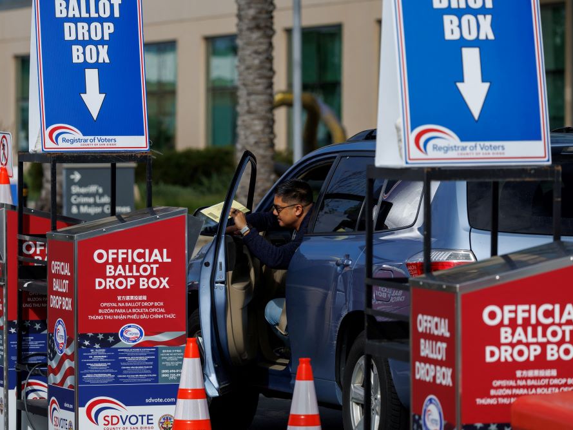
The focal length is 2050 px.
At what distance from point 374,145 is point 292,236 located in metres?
2.15

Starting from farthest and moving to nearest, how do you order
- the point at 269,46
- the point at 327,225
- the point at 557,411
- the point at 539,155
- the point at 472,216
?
the point at 269,46
the point at 327,225
the point at 472,216
the point at 539,155
the point at 557,411

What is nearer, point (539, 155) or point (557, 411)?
point (557, 411)

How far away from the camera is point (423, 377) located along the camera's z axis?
27.1ft

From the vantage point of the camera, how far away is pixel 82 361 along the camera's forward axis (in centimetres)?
1170

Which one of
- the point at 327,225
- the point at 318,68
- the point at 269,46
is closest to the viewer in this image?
the point at 327,225

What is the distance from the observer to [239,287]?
13.6m

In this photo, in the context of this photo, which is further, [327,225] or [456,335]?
[327,225]

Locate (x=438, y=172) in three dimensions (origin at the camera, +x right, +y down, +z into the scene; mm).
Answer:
(650, -182, 8751)

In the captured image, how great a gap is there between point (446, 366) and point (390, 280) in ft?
6.53

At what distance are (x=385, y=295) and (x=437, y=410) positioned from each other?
9.87 feet

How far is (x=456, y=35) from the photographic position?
894cm

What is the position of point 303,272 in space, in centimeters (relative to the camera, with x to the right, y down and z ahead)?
(11, 36, 1275)

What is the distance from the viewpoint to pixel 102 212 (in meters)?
33.1

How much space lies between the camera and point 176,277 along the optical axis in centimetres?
1199

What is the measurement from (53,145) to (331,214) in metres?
1.82

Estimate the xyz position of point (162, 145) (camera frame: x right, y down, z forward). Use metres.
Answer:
(-4.01, -2.26, 66.39)

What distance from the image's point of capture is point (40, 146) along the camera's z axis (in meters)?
13.1

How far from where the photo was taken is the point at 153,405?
1197 centimetres

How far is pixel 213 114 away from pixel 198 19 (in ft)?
10.0

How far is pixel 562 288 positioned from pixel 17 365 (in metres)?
5.90

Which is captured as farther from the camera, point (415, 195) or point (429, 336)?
point (415, 195)

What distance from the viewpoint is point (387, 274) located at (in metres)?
11.2
